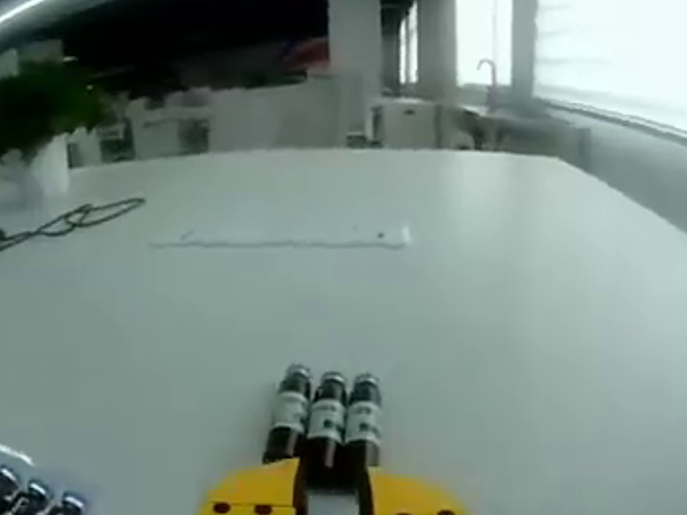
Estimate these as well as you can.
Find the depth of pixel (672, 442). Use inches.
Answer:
6.3 in
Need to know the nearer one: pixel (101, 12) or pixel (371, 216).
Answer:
pixel (371, 216)
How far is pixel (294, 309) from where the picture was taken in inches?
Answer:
12.4 in
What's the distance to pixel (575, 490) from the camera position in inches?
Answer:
5.9 in
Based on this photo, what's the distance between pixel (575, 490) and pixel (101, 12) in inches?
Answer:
216.4 in
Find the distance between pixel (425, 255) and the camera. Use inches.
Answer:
15.8 in
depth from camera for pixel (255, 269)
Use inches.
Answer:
15.1 in
